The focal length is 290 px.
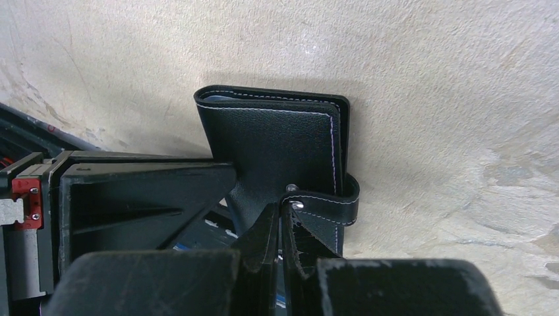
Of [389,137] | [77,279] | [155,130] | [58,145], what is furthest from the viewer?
[58,145]

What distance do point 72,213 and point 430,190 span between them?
155 mm

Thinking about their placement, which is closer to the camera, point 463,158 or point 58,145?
point 463,158

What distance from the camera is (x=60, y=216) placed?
0.365 ft

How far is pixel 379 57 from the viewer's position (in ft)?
0.356

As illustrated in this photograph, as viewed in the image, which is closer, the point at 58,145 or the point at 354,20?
the point at 354,20

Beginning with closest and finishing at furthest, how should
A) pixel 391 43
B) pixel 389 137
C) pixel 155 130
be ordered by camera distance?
pixel 391 43, pixel 389 137, pixel 155 130

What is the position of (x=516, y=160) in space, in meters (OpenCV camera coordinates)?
(0.091, 0.000, 0.111)

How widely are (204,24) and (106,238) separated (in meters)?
0.106

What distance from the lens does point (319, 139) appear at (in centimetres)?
12.6

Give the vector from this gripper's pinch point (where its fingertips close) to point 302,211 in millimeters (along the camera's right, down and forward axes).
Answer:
(11, 0, 2)

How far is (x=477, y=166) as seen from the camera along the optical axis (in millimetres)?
118

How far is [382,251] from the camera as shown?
0.570ft

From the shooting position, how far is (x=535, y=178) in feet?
0.367

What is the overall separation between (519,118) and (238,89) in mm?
116

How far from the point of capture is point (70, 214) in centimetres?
11.2

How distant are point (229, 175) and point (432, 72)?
110 millimetres

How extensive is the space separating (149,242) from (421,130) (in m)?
0.138

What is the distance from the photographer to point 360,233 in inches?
6.77

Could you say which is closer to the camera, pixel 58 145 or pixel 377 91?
pixel 377 91

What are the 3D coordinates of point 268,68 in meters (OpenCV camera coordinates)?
(-0.007, -0.043, 0.130)

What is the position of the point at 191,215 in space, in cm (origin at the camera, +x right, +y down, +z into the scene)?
(-5.0, 2.9, 15.4)

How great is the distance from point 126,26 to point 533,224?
0.713ft

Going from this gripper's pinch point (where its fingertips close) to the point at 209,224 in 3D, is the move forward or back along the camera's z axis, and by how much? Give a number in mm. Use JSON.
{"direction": "forward", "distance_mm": 84}

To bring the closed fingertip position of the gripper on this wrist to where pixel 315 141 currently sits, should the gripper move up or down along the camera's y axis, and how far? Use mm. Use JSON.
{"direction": "up", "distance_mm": 35}

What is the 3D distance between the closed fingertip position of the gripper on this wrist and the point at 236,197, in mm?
41

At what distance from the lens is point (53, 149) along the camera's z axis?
26.3 cm
